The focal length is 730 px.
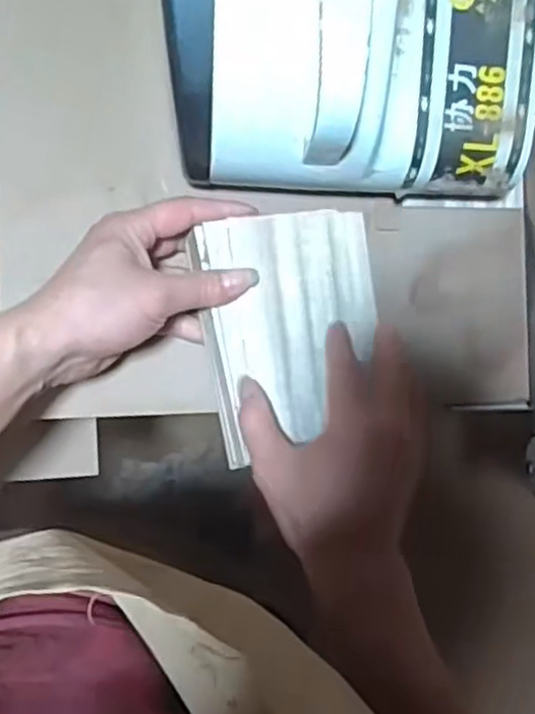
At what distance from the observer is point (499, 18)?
47.0 cm

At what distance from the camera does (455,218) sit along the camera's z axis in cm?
57.4

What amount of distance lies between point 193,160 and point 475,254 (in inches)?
9.36

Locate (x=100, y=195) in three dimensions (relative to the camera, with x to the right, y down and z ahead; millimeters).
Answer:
(-120, -116, 539)

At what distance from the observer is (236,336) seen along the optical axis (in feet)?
1.583

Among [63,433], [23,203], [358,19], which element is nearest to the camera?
[358,19]

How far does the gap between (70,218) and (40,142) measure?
5.9cm

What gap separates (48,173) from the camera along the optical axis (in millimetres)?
534

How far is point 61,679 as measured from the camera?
0.286 metres

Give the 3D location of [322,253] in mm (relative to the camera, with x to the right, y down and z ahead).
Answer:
(38, -70, 503)

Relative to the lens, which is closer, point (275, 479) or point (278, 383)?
point (275, 479)

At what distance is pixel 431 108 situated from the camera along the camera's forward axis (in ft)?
1.554

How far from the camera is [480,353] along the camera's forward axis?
1.823ft

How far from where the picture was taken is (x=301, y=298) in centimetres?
49.5

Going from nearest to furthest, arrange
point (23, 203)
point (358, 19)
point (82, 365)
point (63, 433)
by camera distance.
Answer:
point (358, 19) < point (82, 365) < point (23, 203) < point (63, 433)

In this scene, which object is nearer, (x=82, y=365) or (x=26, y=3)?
(x=82, y=365)

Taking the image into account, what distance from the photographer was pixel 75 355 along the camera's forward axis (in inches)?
17.12

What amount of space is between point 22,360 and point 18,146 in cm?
19.9

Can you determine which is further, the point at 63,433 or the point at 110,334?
the point at 63,433

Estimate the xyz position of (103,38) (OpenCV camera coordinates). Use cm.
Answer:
(-12.1, -23.4, 55.7)

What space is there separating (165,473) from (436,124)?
1.031m

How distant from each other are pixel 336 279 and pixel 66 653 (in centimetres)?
29.6

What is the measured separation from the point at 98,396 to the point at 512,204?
13.72 inches
